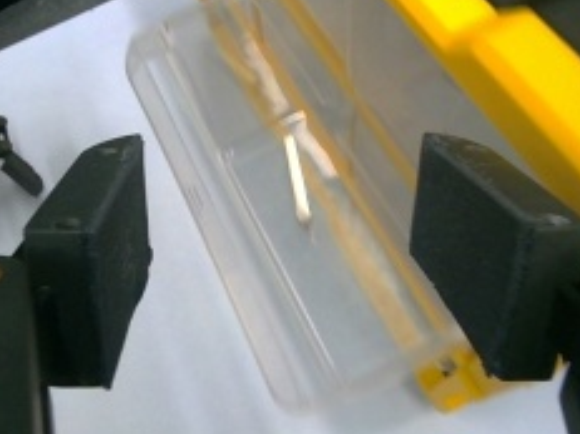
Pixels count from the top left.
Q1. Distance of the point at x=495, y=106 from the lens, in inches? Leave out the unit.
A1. 5.2

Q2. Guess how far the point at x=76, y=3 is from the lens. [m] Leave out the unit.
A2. 1.367

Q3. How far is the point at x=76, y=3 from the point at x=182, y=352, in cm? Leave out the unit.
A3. 125.5

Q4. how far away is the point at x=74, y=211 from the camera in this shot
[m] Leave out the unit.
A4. 0.078

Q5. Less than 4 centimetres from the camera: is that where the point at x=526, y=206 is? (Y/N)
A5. N

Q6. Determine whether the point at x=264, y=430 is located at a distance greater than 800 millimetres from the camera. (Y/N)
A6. N

